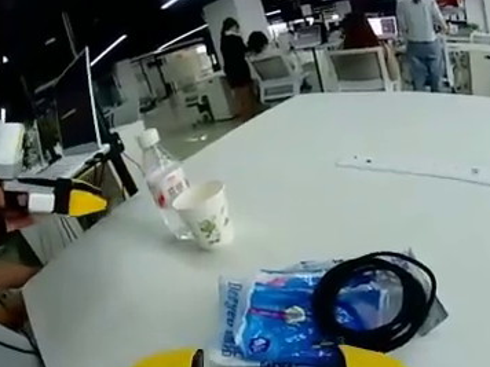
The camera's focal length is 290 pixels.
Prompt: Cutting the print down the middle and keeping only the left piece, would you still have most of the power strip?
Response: No.

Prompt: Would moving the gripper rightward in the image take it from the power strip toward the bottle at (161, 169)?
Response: No.

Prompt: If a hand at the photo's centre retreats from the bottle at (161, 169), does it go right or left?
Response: Right.

